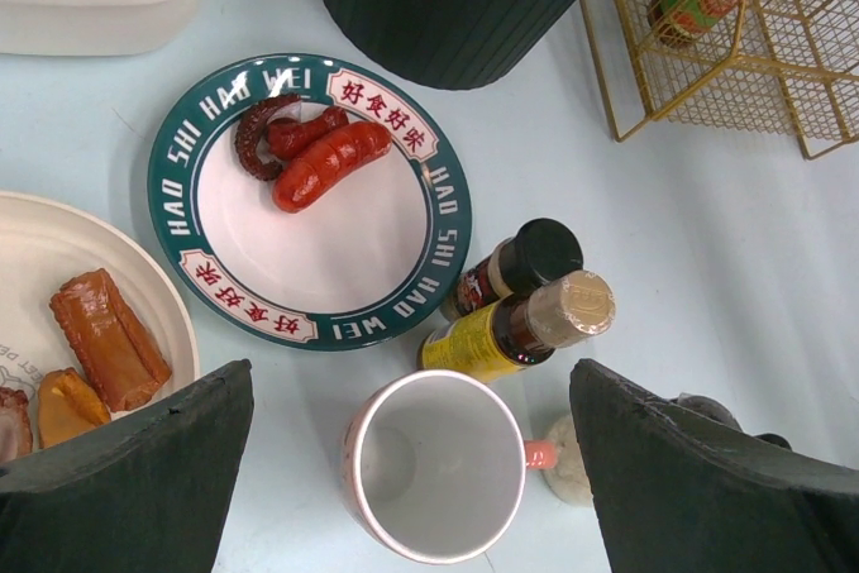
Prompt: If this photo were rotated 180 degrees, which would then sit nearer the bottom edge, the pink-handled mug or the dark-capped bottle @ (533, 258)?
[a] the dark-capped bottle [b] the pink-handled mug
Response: [a] the dark-capped bottle

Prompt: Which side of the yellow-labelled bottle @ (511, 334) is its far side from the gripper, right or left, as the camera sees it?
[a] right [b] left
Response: [a] right

